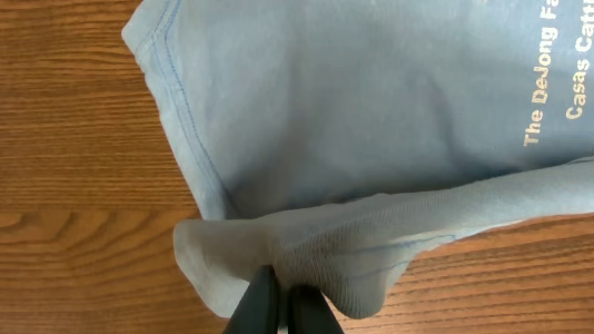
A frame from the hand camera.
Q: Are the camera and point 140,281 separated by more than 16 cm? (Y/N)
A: Y.
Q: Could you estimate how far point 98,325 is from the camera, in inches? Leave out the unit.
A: 11
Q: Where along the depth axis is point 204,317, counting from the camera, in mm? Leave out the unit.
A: 262
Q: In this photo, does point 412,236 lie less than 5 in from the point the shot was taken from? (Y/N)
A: N.
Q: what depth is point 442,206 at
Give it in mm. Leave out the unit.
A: 212
